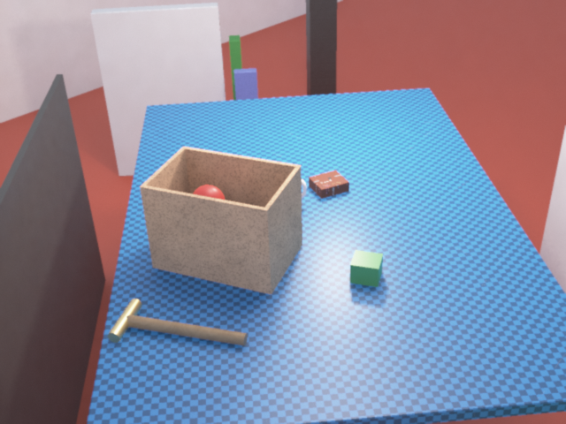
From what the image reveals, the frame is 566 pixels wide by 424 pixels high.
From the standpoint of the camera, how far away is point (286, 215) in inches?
61.89

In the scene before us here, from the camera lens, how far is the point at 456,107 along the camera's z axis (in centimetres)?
412.9

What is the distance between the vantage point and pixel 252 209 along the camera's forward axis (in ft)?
4.797

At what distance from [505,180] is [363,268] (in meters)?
2.070

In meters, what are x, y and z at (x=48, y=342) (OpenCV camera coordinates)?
(-0.657, 0.365, 1.990)

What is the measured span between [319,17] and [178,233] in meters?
2.458

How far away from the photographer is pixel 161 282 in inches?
63.64

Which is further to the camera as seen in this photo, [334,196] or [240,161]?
[334,196]

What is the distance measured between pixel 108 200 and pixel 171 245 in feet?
6.088

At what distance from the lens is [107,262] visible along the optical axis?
9.667 feet

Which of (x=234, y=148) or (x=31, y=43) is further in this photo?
(x=31, y=43)

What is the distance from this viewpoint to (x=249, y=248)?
4.988 ft

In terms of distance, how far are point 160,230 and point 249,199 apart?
9.19 inches

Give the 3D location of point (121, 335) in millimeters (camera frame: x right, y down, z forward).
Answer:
(-329, 251, 1450)

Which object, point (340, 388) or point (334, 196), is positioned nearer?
point (340, 388)

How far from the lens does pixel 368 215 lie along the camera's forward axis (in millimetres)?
1826

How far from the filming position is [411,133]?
2208mm
